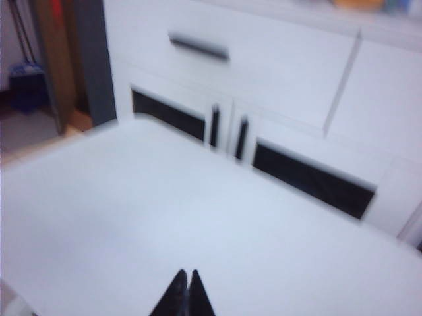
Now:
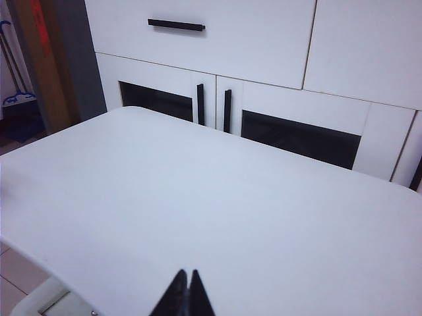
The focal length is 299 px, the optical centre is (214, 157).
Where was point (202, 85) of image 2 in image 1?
[217, 106]
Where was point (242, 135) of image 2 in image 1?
[254, 164]
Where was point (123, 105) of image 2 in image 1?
[134, 110]
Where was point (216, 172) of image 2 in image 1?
[226, 211]
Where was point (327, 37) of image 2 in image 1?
[357, 86]
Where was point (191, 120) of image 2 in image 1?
[202, 138]
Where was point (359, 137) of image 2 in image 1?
[375, 186]
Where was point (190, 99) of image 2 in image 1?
[203, 116]
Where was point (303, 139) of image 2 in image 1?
[317, 177]
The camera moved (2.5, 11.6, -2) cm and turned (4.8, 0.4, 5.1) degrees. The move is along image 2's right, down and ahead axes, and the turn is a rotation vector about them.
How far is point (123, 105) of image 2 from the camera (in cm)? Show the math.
Same point in image 1: (134, 110)
Lens distortion: small
Corrected for the turn = (134, 110) rotated by (-4.8, -0.4, -5.1) degrees = (130, 143)
Shift in y = 143 - 105 = 38 px
Pixels from centre = 143 - 157 = -14 px
Depth = (focal length · move down - pixels from centre · move ahead) / shift = (299 · 11.6 - (-14) · (-2)) / 38 = (3468.4 - 28) / 38 = 3440.4 / 38 = 90.5 cm
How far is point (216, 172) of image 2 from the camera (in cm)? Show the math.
Same point in image 1: (226, 211)
Lens distortion: small
Corrected for the turn = (226, 211) rotated by (-4.8, -0.4, -5.1) degrees = (230, 236)
Shift in y = 236 - 172 = 64 px
Pixels from centre = 236 - 157 = 79 px
Depth = (focal length · move down - pixels from centre · move ahead) / shift = (299 · 11.6 - 79 · (-2)) / 64 = (3468.4 - (-158)) / 64 = 3626.4 / 64 = 56.7 cm
